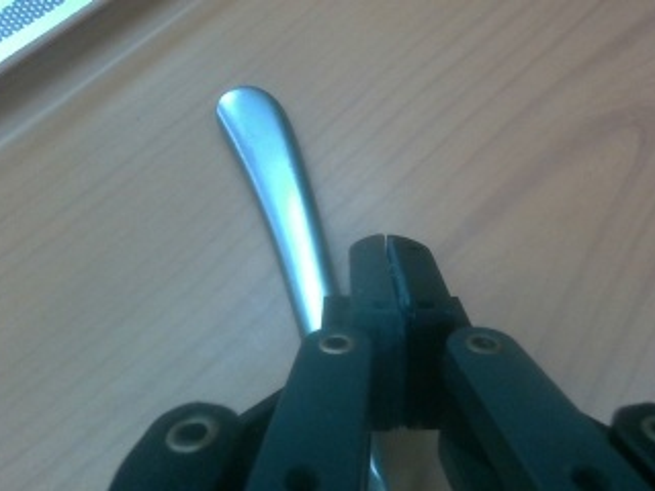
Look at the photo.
- Checking: how far is the point at (21, 80) from the point at (512, 277) (meters)?
- 0.148 m.
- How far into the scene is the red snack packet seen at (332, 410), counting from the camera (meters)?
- This image doesn't seem to have a red snack packet in it.
- The point at (549, 54) to the point at (179, 356), how far (meters)?
- 0.145 m.
